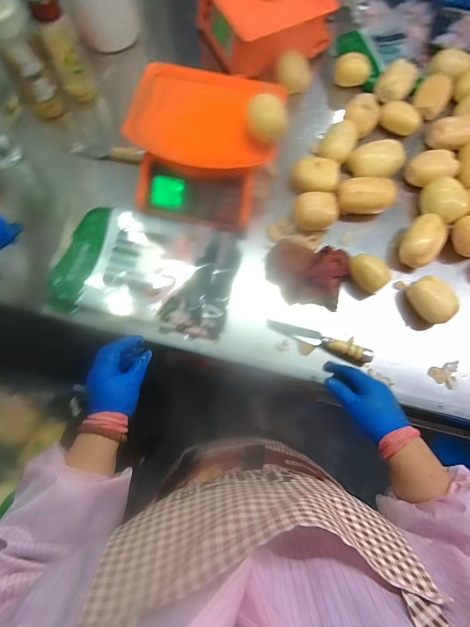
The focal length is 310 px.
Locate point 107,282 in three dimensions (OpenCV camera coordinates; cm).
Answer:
(-24.8, -6.1, 60.6)

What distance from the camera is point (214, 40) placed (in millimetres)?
779

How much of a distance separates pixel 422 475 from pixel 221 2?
3.185 feet

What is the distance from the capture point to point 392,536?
24.8 centimetres

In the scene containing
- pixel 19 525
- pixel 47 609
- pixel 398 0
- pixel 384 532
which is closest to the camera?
pixel 47 609

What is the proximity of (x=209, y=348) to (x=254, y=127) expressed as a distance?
0.421m

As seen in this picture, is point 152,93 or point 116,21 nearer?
point 152,93

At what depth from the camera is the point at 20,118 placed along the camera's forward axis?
777mm

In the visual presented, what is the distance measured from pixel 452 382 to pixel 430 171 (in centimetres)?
43.2

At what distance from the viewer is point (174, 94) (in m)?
0.567

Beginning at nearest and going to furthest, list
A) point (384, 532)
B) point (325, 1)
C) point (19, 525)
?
point (384, 532) → point (19, 525) → point (325, 1)

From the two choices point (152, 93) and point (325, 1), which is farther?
point (325, 1)

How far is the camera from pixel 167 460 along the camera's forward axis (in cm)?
110.1

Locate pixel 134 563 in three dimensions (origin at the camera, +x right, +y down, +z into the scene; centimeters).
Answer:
(-7.2, 17.8, 22.2)

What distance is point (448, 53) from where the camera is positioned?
72.8 cm

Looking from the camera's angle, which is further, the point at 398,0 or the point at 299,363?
the point at 398,0

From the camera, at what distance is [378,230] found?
0.710 m

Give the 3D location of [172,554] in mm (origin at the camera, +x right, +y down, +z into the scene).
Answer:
(-45, 171, 222)

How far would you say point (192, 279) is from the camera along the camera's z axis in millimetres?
622

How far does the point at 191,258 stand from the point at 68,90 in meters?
0.510

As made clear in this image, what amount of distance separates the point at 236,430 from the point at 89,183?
3.127 feet

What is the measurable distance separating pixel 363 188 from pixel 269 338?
1.164 ft

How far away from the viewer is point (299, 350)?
60.3cm
